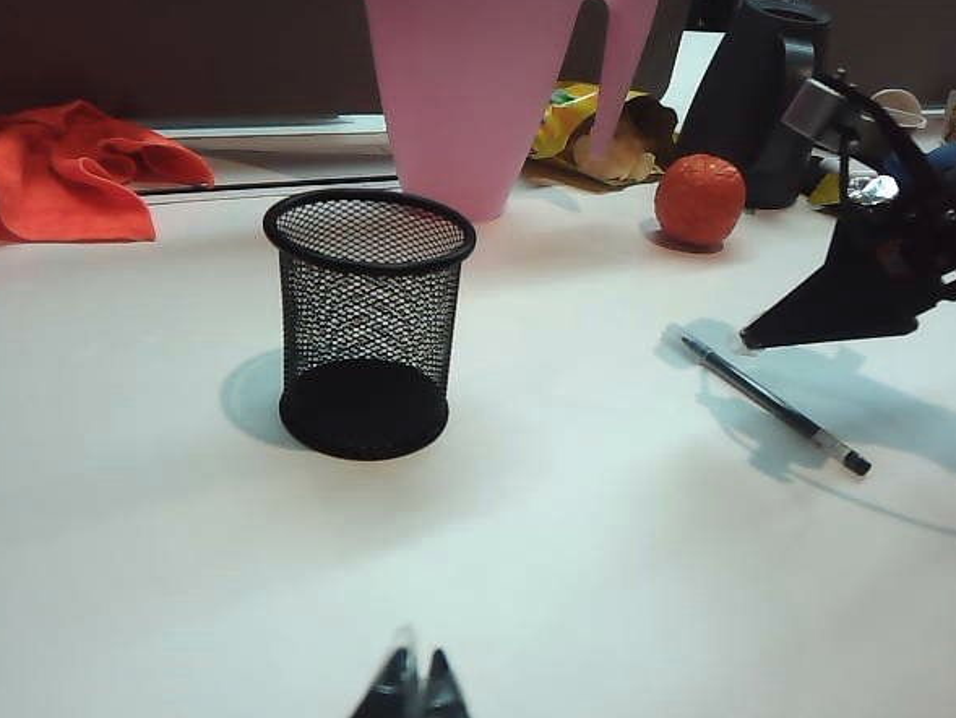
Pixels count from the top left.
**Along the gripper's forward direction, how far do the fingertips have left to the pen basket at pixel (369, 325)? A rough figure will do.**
Roughly 214 mm

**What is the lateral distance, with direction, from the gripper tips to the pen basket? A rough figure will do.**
42 mm left

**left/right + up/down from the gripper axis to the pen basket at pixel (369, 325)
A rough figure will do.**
42 mm left and 48 mm down

